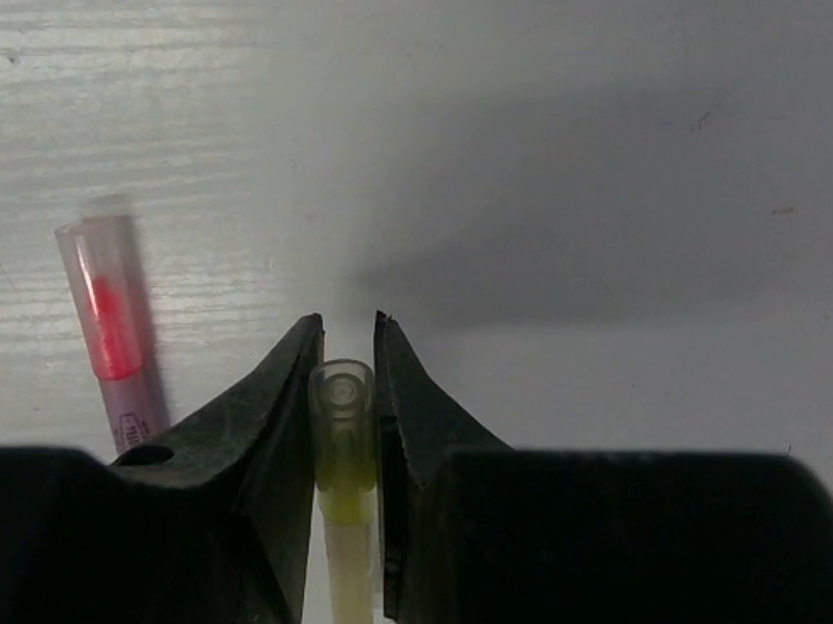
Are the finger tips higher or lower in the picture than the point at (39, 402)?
higher
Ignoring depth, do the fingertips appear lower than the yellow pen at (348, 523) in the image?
no
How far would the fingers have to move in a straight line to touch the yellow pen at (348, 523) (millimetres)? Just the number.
40
